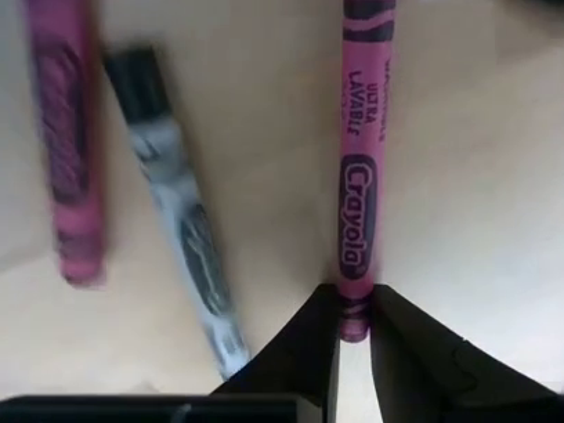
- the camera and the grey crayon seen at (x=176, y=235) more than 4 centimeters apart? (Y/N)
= Y.
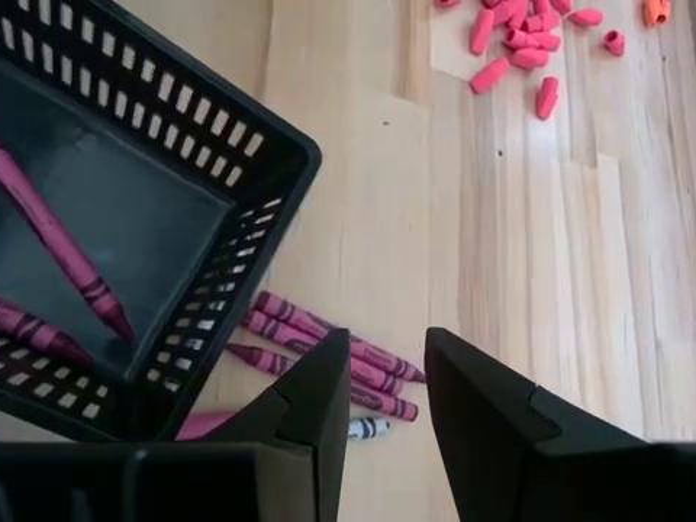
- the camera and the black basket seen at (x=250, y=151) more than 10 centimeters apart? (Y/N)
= Y.
